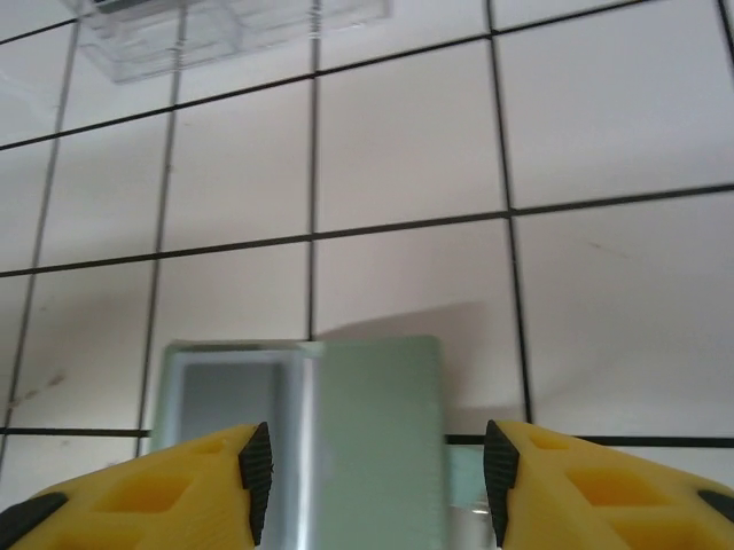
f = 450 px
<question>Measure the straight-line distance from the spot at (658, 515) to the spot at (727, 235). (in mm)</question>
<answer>Approximately 172 mm.</answer>
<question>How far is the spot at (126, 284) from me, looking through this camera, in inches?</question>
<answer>Approximately 10.6 in.</answer>
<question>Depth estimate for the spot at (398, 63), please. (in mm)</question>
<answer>Approximately 247 mm.</answer>
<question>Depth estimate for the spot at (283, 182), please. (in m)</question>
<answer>Approximately 0.251 m.</answer>
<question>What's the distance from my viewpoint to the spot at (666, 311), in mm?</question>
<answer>Approximately 182 mm.</answer>
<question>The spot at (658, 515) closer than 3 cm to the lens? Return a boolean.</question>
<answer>False</answer>
